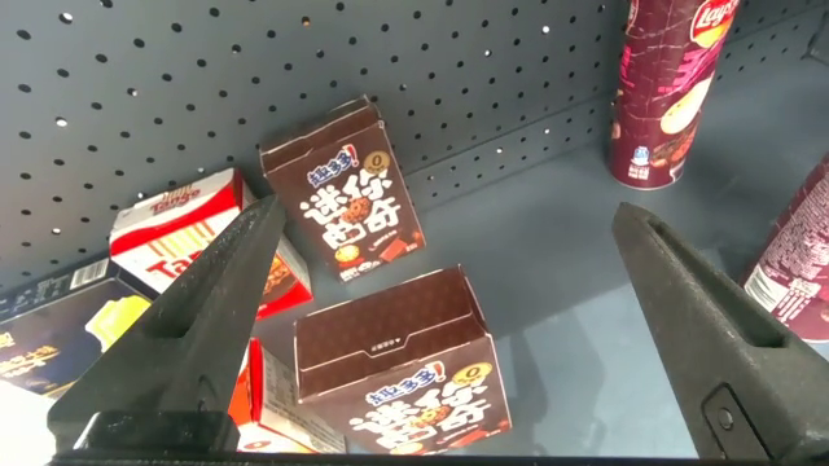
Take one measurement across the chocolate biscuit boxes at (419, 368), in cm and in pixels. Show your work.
Physical span ≈ 8.8 cm
Endpoints: (306, 407), (493, 343)
Apparent span = √((493 - 306)² + (407 - 343)²) = 198 px
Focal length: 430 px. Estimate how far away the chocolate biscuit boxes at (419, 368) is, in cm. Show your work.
Depth = focal length × physical span / apparent span = 430 × 8.8 / 198 = 19.1 cm
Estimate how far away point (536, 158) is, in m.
0.437
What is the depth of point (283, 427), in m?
0.222
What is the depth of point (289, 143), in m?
0.308
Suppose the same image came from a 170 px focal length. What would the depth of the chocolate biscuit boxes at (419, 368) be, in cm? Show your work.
Depth = focal length × physical span / apparent span = 170 × 8.8 / 198 = 7.6 cm
